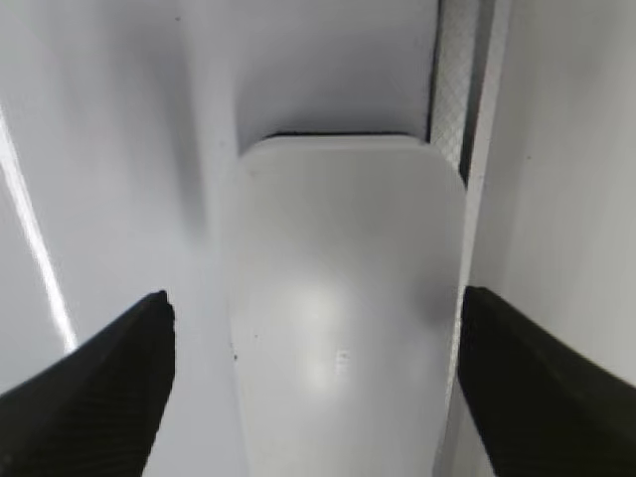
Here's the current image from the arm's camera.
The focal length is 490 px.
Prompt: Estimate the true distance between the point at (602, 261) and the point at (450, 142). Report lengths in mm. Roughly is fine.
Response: Around 78 mm.

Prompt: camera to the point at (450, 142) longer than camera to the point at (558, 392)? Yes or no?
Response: Yes.

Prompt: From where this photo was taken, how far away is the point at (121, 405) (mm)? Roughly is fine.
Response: Around 91 mm.

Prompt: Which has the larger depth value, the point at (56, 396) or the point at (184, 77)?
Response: The point at (184, 77).

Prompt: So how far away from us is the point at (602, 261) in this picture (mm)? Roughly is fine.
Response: Around 177 mm.

